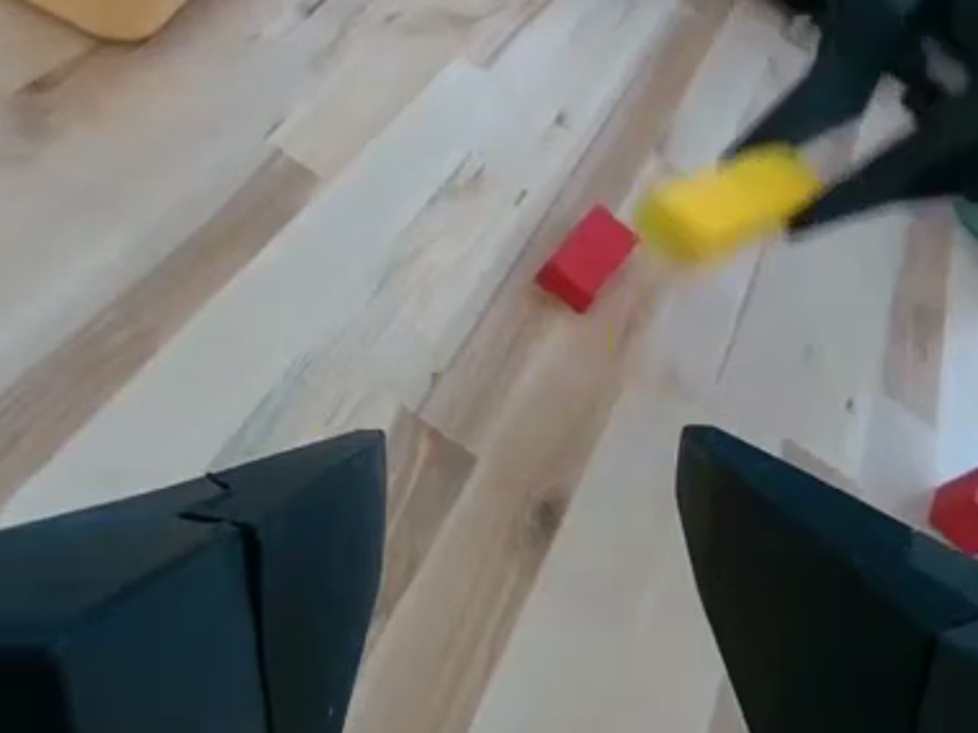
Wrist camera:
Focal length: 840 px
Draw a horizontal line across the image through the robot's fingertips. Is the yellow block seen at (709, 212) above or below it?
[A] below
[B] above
[B]
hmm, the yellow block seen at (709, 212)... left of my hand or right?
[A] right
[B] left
[A]
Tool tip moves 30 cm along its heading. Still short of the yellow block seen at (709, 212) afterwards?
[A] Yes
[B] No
[B]
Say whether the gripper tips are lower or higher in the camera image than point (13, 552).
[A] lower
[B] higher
[B]
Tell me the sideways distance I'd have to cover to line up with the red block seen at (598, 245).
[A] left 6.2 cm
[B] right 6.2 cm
[B]
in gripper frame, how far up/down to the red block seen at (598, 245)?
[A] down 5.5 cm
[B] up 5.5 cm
[A]
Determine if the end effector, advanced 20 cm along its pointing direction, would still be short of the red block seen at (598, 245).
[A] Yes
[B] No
[A]
